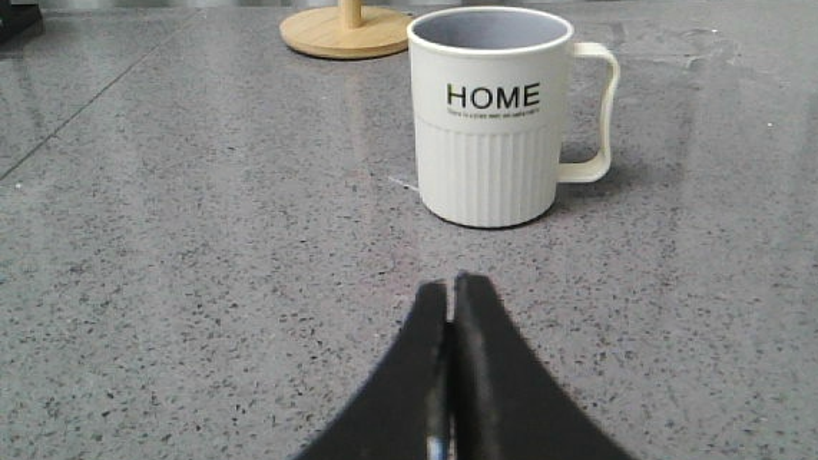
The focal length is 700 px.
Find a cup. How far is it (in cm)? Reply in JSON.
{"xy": [489, 65], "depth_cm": 32.0}
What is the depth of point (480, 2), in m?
0.816
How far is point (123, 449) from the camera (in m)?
0.239
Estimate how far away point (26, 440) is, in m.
0.242
